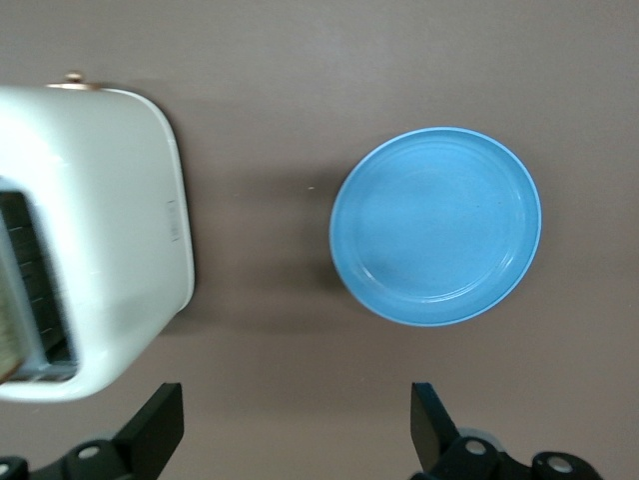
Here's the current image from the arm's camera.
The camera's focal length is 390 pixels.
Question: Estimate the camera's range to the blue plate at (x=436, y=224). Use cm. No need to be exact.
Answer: 39 centimetres

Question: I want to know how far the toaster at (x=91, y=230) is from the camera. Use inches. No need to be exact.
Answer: 10 inches

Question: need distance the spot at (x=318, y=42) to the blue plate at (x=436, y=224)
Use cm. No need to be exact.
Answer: 20 centimetres

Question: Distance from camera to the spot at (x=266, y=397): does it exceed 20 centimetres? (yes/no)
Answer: yes

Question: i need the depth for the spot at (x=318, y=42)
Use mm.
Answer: 344 millimetres

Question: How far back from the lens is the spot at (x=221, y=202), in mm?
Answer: 396 millimetres

